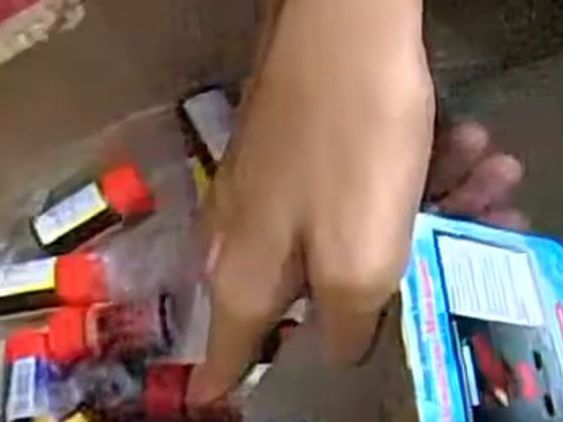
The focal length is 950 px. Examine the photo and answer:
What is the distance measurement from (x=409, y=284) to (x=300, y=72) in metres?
0.06

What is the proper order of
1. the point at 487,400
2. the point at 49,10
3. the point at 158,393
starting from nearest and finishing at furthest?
the point at 487,400
the point at 49,10
the point at 158,393

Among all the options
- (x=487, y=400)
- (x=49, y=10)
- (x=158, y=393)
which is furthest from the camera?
(x=158, y=393)

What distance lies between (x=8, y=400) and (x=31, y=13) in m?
0.17

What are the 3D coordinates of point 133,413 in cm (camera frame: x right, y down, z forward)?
(-6.2, 8.5, 41.4)

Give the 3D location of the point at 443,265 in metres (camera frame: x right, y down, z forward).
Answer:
(0.041, 0.014, 0.238)

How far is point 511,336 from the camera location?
234 millimetres

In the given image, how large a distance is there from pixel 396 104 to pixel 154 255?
245mm

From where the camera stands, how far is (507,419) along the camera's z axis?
22.0 centimetres

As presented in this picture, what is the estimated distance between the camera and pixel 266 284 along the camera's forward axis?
23.4 cm

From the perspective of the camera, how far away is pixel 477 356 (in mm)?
226

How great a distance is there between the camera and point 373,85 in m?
0.22

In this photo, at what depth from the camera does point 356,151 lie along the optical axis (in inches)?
8.70

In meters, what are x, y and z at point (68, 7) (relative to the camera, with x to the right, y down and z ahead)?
(-0.067, -0.065, 0.304)

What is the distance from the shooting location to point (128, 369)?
1.352ft

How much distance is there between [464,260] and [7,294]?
24.8 cm

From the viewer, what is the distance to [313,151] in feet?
0.73

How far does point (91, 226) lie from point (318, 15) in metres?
0.24

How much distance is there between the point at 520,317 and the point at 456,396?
3.3cm

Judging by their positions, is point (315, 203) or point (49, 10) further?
point (49, 10)

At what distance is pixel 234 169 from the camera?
24.1 centimetres

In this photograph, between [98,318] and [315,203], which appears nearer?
[315,203]

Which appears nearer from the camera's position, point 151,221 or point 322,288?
point 322,288
